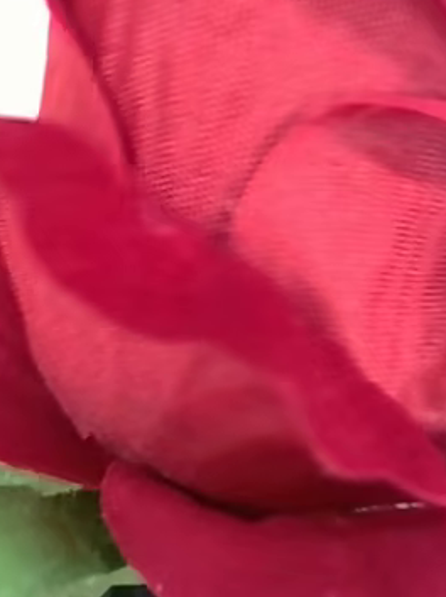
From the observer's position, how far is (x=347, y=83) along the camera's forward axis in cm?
10.9

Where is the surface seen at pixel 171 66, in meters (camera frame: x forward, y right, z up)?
(0.106, -0.008, 0.037)

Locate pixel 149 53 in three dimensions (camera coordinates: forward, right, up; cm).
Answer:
(10.6, -1.2, 4.0)

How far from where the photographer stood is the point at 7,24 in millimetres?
182

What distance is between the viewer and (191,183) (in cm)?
10.6

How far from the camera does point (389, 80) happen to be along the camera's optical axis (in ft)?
0.360

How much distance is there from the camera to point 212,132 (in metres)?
0.106

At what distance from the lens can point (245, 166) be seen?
0.349ft

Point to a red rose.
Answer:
[261, 171]

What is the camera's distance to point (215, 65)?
4.16 inches

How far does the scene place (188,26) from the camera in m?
0.105
